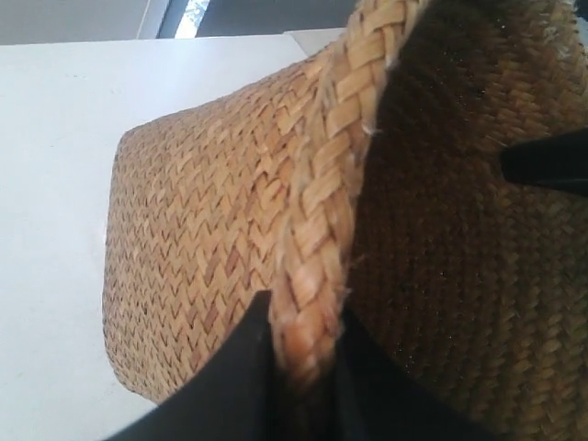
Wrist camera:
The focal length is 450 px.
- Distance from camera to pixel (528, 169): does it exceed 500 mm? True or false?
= False.
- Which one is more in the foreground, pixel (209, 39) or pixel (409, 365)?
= pixel (409, 365)
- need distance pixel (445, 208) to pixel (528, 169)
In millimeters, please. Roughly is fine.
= 47
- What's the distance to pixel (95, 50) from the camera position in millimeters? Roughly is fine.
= 633
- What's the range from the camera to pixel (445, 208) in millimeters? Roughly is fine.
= 236
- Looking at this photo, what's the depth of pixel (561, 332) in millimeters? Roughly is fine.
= 201
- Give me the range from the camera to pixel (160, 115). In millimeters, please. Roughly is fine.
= 608
